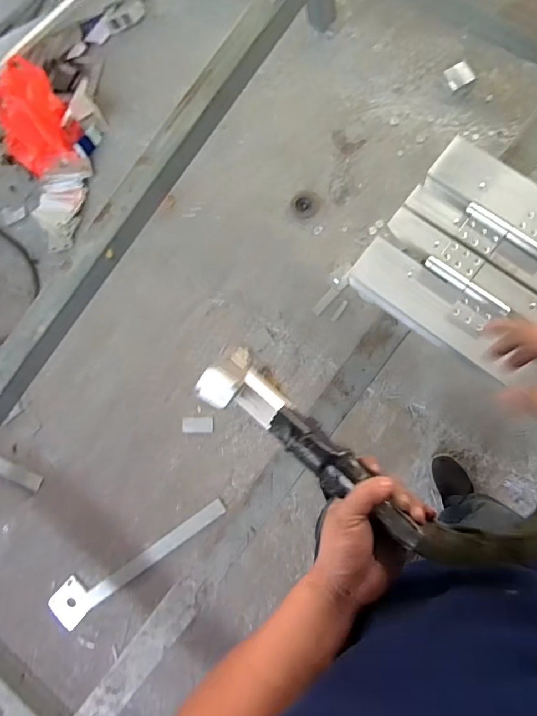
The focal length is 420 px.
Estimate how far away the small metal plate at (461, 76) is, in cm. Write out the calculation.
Opposite edges: (446, 83), (471, 68)
Real size ≈ 10.0 cm
Size in the image = √((471 - 446)² + (83 - 68)²) = 29 px
Depth = focal length × real size / size in the image = 420 × 10.0 / 29 = 144.8 cm
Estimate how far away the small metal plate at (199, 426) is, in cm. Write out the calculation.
Opposite edges: (181, 425), (214, 424)
Real size ≈ 10.8 cm
Size in the image = √((214 - 181)² + (425 - 424)²) = 33 px
Depth = focal length × real size / size in the image = 420 × 10.8 / 33 = 137.5 cm
